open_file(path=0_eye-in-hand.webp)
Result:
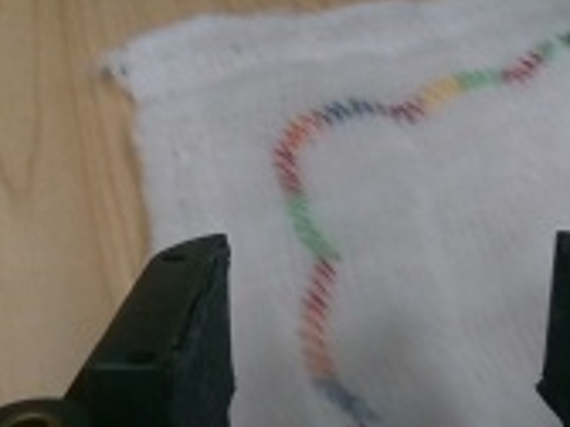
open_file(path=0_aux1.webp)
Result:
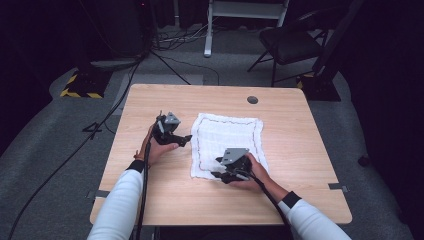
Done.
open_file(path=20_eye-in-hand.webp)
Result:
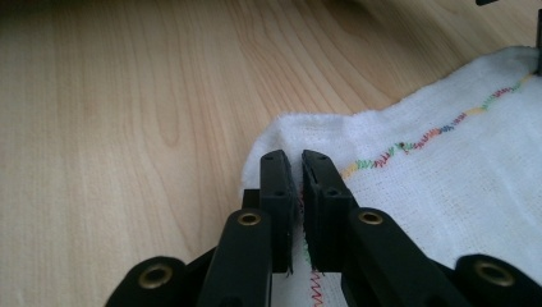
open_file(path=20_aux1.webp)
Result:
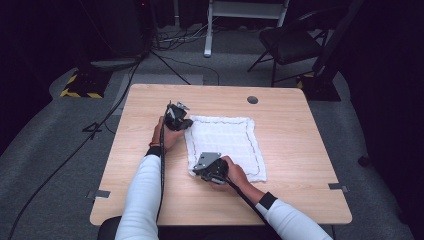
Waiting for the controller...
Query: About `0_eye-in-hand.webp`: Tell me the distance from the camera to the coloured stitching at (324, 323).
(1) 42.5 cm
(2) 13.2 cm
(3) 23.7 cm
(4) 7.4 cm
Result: 2
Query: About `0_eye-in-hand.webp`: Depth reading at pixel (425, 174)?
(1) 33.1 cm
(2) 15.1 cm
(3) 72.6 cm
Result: 2
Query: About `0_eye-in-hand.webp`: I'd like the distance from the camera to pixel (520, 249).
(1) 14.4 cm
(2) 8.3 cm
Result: 1
